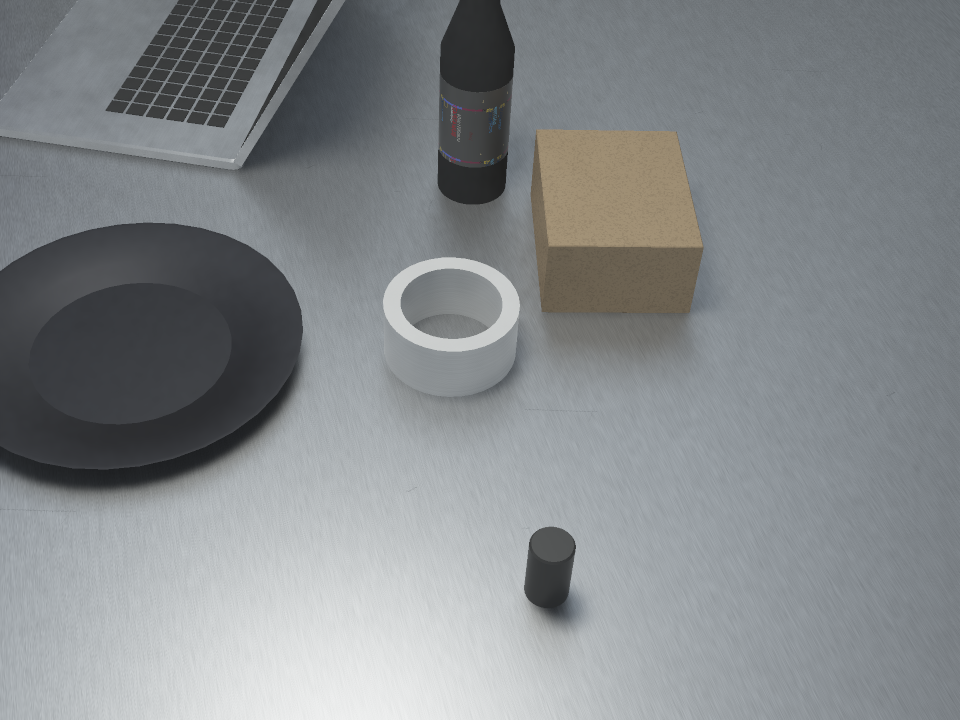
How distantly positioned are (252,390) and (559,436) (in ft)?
0.737

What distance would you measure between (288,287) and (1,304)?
218mm

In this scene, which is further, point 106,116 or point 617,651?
point 106,116

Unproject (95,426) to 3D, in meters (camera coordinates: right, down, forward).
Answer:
(-0.273, 0.047, 0.913)

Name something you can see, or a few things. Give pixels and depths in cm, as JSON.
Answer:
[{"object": "cylinder", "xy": [549, 567], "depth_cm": 79.6}]

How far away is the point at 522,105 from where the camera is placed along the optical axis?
1.218 meters

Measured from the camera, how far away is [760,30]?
1328 mm

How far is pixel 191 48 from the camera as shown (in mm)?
1239

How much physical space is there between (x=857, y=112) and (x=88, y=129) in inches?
28.18

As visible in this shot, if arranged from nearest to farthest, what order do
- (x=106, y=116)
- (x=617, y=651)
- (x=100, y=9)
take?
(x=617, y=651) → (x=106, y=116) → (x=100, y=9)

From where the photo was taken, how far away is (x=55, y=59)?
1219 mm

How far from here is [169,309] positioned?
1001 millimetres

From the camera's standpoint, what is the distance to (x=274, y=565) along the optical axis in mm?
844

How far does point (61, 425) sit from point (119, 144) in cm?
32.6

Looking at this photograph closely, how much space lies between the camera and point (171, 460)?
0.902 metres

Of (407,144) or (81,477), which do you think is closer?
(81,477)

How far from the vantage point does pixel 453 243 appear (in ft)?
3.528

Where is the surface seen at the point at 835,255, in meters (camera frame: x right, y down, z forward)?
(0.300, -0.088, 1.084)
